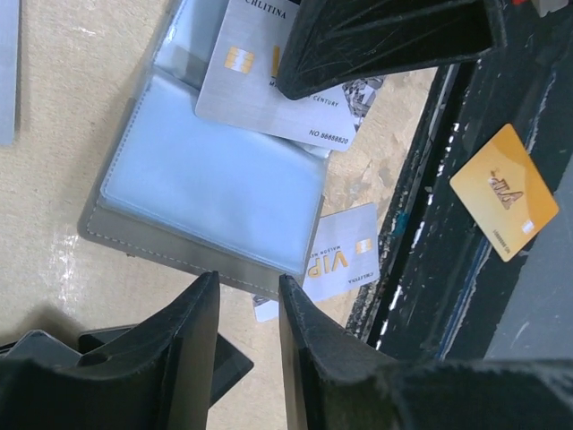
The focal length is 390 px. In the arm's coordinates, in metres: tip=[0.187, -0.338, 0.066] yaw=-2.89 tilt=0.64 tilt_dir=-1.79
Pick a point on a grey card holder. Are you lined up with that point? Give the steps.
Grey card holder: pixel (205, 199)
Where the gripper would land if it went straight down: (226, 250)
Offset right in the picture ≈ -0.008 m
Offset up in the picture ≈ 0.025 m
Picture right, in the arm's axes = (cos(yaw), sin(yaw)) = (cos(-2.89), sin(-2.89)) = (-0.969, -0.249)
Picture up, in the arm's axes = (-sin(yaw), cos(yaw)) = (0.249, -0.969)
Move = offset right × picture right + offset up × picture up = -0.008 × (-0.969, -0.249) + 0.025 × (0.249, -0.969) = (0.014, -0.022) m
New position = tip + move = (0.187, -0.338) + (0.014, -0.022) = (0.201, -0.360) m
Length of the move = √(0.014² + (-0.022)²) = 0.026 m
Lined up (within 0.02 m)? 0.026 ≥ 0.02, so no
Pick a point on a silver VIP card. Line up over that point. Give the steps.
Silver VIP card: pixel (242, 102)
Where the gripper would land if it went straight down: (226, 250)
Offset right in the picture ≈ 0.009 m
Offset up in the picture ≈ 0.067 m
Picture right, in the arm's axes = (cos(yaw), sin(yaw)) = (cos(-2.89), sin(-2.89)) = (-0.969, -0.249)
Picture up, in the arm's axes = (-sin(yaw), cos(yaw)) = (0.249, -0.969)
Move = offset right × picture right + offset up × picture up = 0.009 × (-0.969, -0.249) + 0.067 × (0.249, -0.969) = (0.008, -0.067) m
New position = tip + move = (0.187, -0.338) + (0.008, -0.067) = (0.195, -0.405) m
Length of the move = √(0.008² + (-0.067)²) = 0.067 m
Lined up before moving (within 0.02 m)? 0.067 ≥ 0.02, so no
